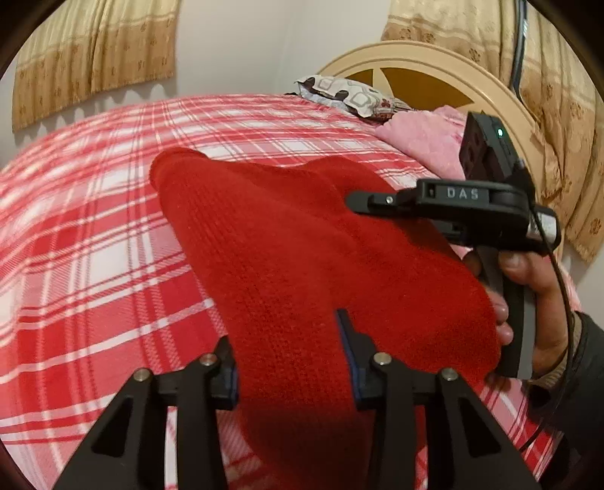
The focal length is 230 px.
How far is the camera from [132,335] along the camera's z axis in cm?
12.0

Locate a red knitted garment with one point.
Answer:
[302,256]

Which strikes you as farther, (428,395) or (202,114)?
(202,114)

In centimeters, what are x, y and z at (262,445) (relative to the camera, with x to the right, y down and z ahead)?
(-1.2, 7.2, 6.6)

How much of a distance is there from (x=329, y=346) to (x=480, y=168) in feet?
0.553

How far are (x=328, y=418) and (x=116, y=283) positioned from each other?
6.87 inches

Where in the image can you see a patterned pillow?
(351, 96)

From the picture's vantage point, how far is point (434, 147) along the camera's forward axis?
50.6 centimetres

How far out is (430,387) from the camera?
6.4cm

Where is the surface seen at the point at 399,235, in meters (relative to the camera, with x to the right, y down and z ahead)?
(0.082, -0.016, 0.167)

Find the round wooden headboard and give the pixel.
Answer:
(434, 64)

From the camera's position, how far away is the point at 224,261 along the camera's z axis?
100 mm

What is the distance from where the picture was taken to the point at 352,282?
0.138 metres

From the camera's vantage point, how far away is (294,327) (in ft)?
0.280

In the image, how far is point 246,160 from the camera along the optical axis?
1.084 feet

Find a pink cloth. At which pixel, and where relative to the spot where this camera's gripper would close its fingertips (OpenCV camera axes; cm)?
[427, 140], offset (38.1, -37.0, 39.2)

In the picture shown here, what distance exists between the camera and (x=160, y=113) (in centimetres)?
56.1

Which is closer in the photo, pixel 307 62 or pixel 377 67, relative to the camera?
pixel 377 67

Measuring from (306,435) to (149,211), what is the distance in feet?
0.800

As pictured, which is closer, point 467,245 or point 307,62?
point 467,245

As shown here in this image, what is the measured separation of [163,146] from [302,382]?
43.9 centimetres
